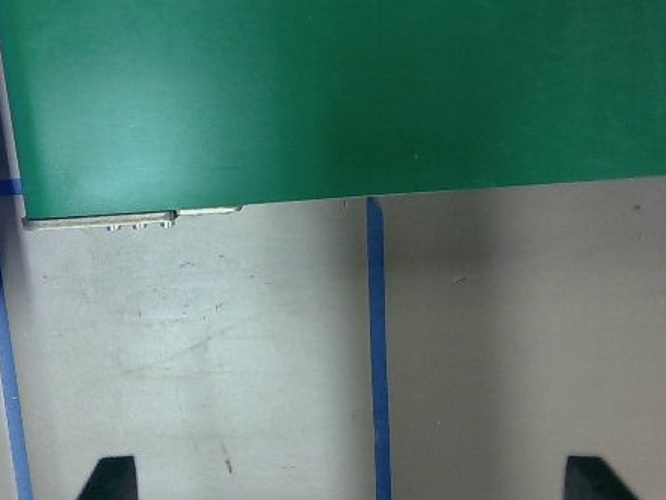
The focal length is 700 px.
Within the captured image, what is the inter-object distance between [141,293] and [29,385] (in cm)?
9.8

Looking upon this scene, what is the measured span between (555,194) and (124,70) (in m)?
0.263

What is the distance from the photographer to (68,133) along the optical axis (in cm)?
34.8

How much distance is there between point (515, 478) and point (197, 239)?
26.5 cm

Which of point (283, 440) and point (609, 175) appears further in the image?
point (283, 440)

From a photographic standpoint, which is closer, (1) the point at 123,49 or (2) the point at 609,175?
(1) the point at 123,49

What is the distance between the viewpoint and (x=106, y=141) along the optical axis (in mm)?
350

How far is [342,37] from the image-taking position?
34.2 cm

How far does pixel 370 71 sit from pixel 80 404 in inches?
11.30

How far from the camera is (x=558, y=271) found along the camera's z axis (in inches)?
17.59

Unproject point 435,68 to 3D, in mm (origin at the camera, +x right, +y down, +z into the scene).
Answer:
(51, -90, 347)

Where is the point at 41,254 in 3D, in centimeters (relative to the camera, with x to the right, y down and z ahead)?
(-18.3, 0.3, 43.2)

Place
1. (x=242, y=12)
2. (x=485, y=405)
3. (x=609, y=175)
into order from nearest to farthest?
(x=242, y=12), (x=609, y=175), (x=485, y=405)

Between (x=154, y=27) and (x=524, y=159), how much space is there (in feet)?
0.646

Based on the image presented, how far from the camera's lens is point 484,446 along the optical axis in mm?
475

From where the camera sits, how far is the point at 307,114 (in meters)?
0.350

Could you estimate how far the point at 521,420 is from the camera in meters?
0.471

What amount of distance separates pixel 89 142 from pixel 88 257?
0.352ft

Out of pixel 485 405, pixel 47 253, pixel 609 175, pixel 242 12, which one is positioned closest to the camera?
pixel 242 12

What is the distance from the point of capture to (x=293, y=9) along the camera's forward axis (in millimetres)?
339

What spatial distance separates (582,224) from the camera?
1.444 feet

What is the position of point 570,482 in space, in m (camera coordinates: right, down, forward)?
(0.048, 0.047, 0.147)

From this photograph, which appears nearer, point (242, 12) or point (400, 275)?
point (242, 12)
